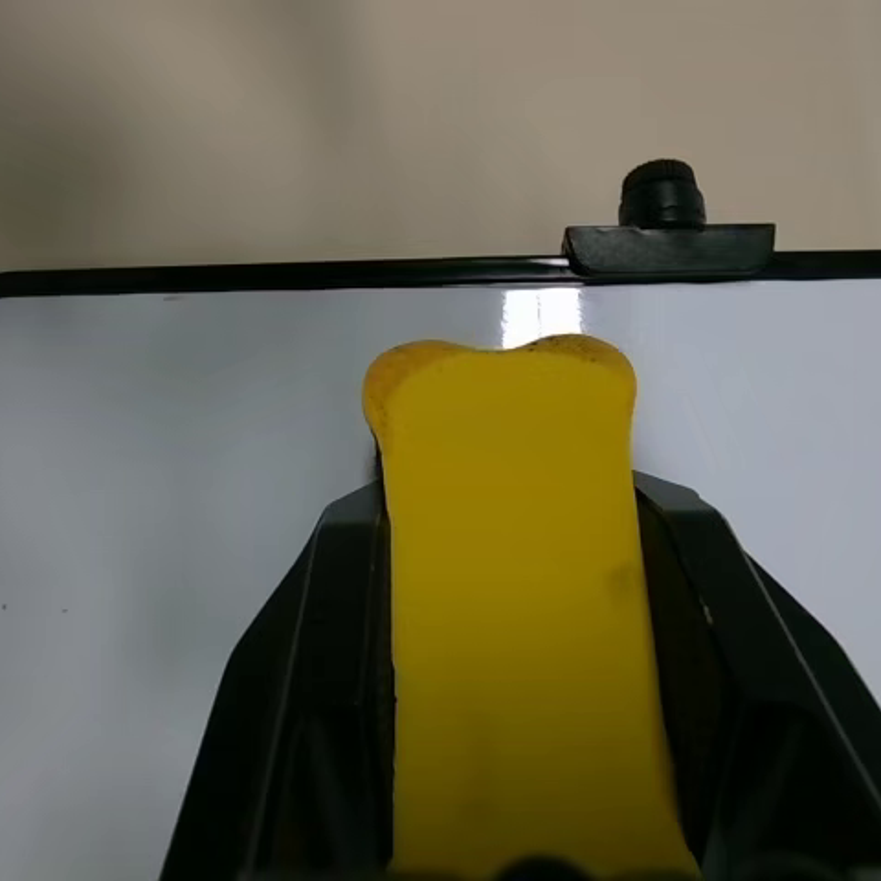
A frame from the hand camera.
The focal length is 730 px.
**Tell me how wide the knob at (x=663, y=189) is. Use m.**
0.013 metres

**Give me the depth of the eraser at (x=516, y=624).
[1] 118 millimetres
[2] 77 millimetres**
2

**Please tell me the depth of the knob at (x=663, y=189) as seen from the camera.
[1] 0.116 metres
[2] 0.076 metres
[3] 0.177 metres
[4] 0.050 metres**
1

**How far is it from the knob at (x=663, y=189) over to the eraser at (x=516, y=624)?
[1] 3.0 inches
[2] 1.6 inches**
1

